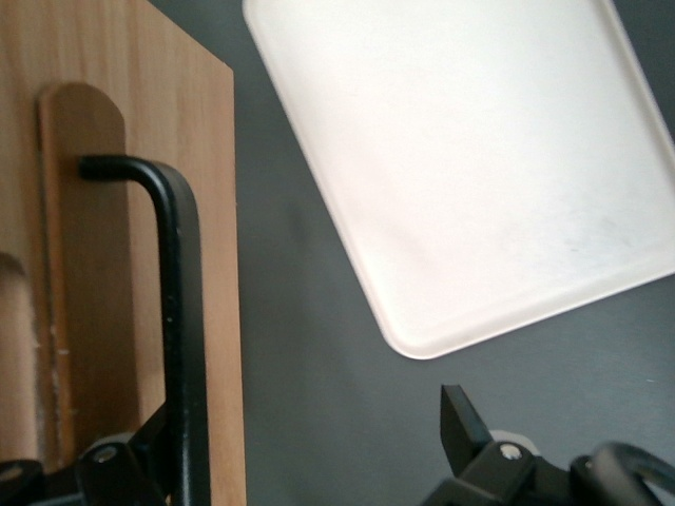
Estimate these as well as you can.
the point at (309, 405) compared to the point at (219, 232), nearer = point at (219, 232)
camera range to the point at (210, 268) (inches) = 8.1
estimated depth of the point at (253, 264) (inches) = 15.7
the point at (168, 57) vs the point at (339, 291) closest = point at (168, 57)
the point at (247, 104) distance to camera (inches) = 15.0
